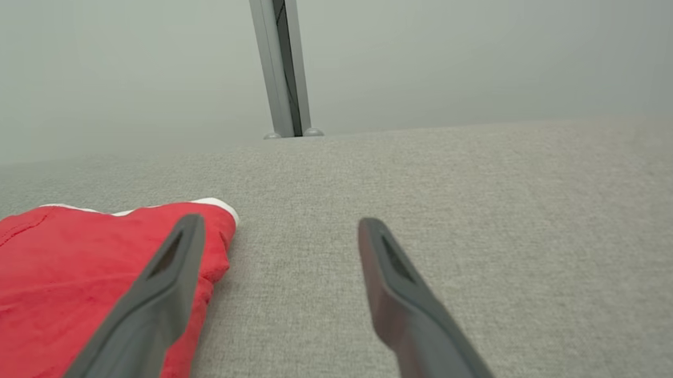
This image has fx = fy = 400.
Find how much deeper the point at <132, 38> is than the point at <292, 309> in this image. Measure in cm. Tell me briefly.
By about 43.6 centimeters.
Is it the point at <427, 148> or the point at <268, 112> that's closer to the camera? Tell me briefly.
Looks like the point at <427, 148>.
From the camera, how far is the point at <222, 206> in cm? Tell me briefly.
It's 25.2 centimeters away.
